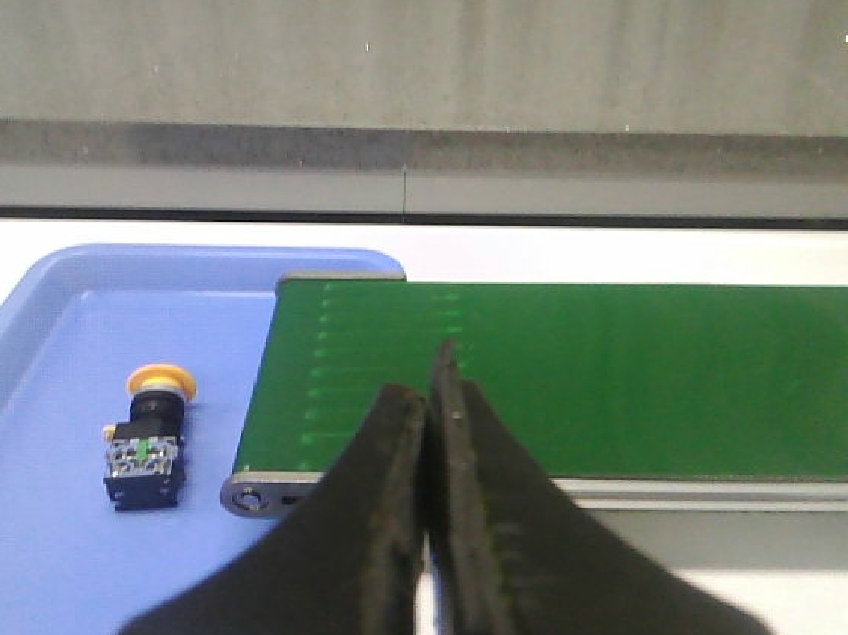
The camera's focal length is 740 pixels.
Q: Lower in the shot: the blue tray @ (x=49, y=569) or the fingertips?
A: the blue tray @ (x=49, y=569)
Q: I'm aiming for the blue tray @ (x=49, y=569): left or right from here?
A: left
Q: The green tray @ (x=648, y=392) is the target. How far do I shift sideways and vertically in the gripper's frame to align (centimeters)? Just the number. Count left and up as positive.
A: [-11.6, -12.2]
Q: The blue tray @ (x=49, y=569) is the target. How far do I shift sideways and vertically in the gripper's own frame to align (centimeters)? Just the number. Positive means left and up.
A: [17.9, -19.3]
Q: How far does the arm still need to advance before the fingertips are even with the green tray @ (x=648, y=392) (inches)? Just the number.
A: 9.2
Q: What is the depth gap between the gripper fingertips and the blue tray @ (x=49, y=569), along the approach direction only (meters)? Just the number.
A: 0.193
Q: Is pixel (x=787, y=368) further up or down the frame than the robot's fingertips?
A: up
